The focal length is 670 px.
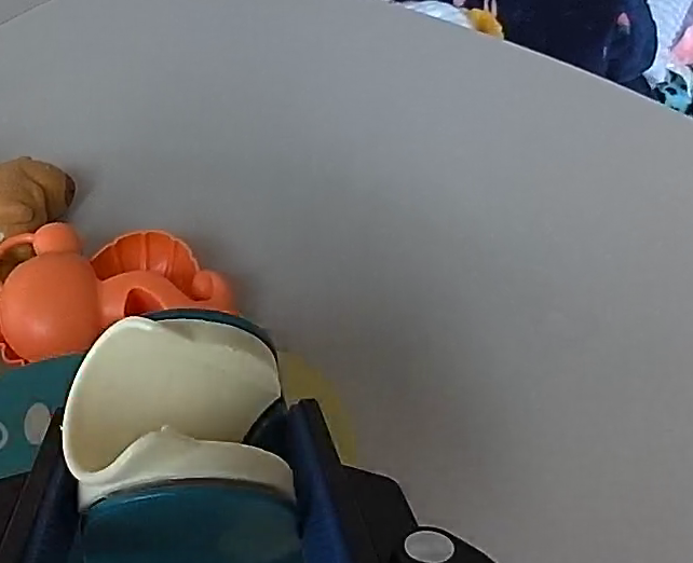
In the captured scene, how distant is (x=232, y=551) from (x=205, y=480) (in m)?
0.014

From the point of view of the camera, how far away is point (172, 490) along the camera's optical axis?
0.300ft

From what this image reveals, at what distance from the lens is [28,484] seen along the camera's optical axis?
0.287ft

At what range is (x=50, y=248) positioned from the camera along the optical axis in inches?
7.87

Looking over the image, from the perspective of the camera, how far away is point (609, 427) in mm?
198

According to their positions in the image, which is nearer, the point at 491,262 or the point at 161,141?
the point at 491,262

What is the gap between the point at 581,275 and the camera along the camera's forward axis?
0.790 feet

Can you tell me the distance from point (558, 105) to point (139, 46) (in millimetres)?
233

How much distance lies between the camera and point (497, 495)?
0.182m

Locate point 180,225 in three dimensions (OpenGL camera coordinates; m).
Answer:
(-0.063, 0.021, -0.249)

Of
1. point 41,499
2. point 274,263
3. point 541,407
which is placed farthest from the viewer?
point 274,263

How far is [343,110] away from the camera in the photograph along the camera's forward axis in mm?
306

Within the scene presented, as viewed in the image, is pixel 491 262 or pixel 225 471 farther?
pixel 491 262

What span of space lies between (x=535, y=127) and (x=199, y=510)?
261 mm

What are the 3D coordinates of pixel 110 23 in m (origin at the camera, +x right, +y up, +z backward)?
(-0.141, 0.162, -0.372)

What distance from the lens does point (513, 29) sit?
49.7 centimetres

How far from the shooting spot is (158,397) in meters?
0.108

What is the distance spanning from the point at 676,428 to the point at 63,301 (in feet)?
0.660

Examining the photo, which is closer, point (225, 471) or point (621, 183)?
point (225, 471)

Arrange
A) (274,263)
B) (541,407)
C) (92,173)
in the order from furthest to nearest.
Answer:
(92,173) → (274,263) → (541,407)

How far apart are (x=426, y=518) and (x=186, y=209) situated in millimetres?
150

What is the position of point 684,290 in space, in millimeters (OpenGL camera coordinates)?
(135, -5, -239)

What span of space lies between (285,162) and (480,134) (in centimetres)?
9.2
